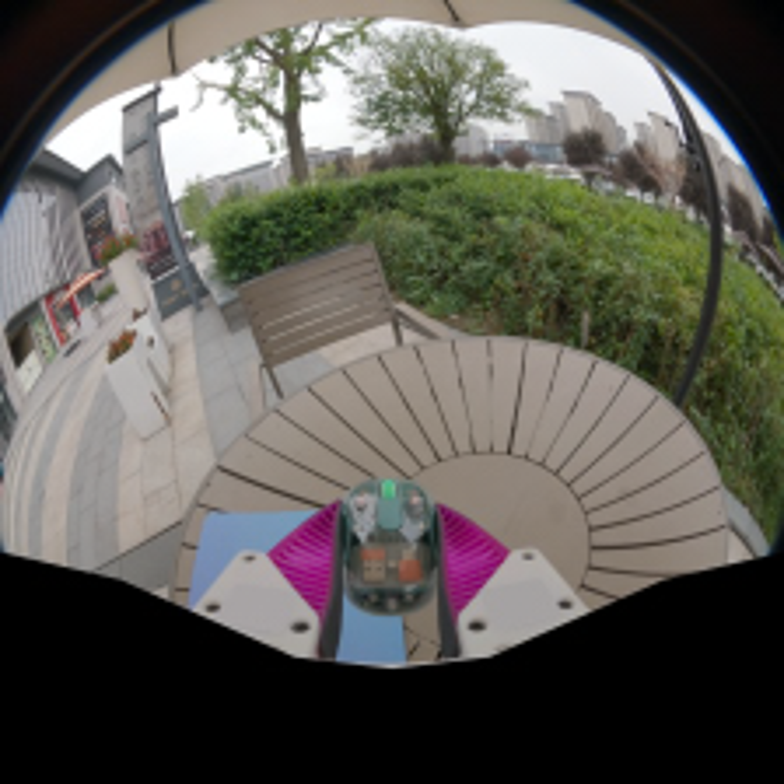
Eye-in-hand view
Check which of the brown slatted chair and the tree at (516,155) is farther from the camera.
tree
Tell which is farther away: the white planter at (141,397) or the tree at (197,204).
tree
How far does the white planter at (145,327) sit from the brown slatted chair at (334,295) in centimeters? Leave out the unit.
242.5
